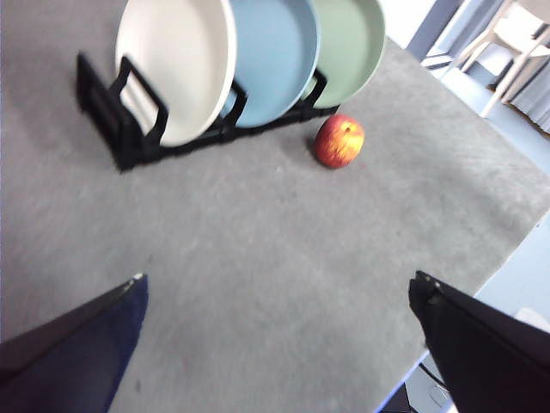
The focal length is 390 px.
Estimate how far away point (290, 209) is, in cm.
52.9
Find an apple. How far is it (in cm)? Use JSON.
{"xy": [340, 137], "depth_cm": 57.2}
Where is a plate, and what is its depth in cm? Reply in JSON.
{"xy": [180, 42], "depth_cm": 48.3}
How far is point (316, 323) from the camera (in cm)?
43.7
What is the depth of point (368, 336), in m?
0.450
